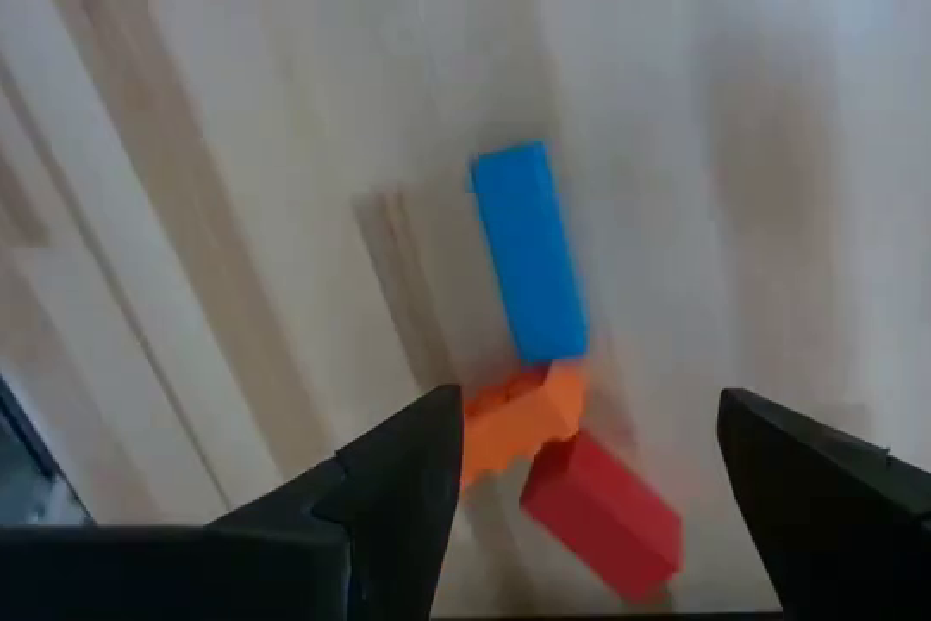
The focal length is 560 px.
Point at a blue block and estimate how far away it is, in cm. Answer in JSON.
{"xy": [512, 178], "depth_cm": 17.8}
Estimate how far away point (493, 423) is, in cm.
19.8
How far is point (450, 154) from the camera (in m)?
0.197
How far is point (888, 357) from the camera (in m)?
0.192
